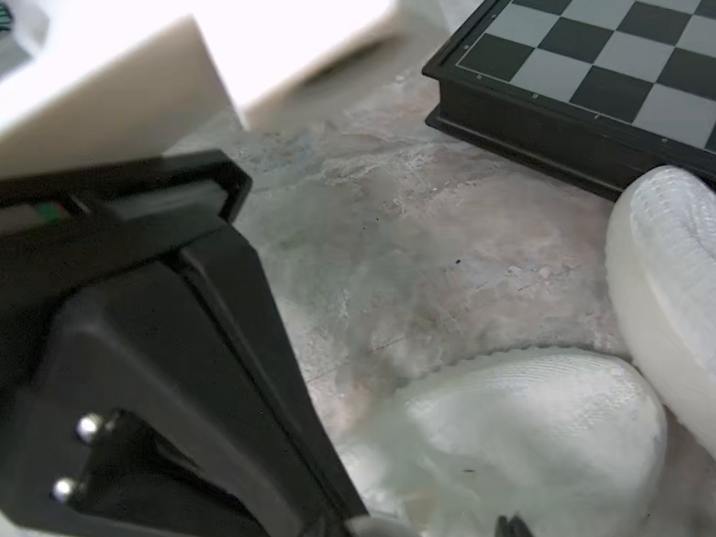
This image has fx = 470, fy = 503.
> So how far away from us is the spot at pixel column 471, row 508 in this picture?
16.0 centimetres
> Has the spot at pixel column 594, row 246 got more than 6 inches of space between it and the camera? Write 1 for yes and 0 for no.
1
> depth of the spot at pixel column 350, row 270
27.7 centimetres
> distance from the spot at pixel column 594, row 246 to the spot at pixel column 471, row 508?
15.8 centimetres
